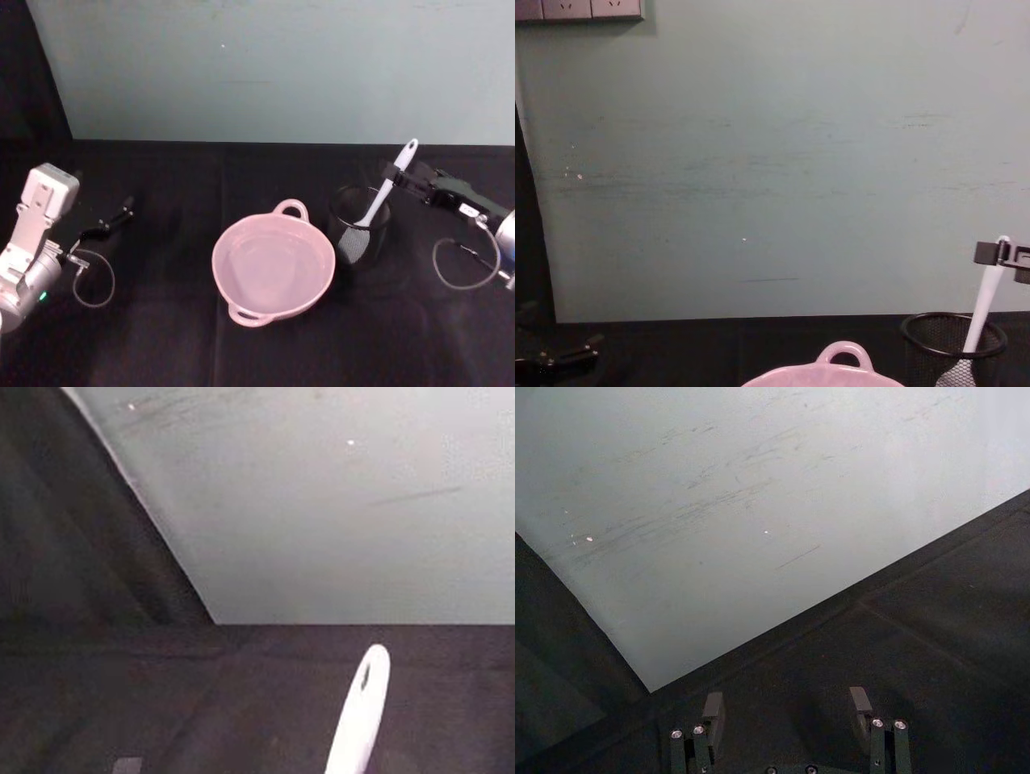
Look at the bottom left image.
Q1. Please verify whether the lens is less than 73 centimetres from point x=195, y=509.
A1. Nope

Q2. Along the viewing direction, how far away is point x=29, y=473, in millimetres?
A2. Depth: 919 millimetres.

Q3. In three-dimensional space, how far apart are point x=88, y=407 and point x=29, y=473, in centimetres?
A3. 14.2 centimetres

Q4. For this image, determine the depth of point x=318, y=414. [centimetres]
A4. 74.2 centimetres from the camera.

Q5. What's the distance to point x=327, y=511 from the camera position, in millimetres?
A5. 834 millimetres or so.

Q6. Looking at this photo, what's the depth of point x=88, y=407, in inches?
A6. The camera is 36.7 inches from point x=88, y=407.

